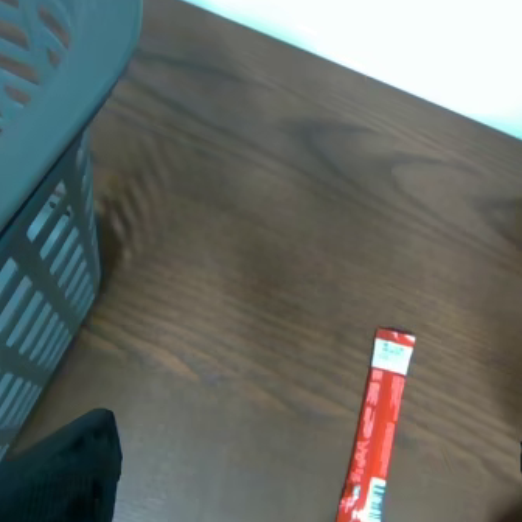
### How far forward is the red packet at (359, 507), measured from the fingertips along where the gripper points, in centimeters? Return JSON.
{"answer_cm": 18.7}

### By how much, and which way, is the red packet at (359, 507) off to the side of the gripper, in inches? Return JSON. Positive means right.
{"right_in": 1.2}

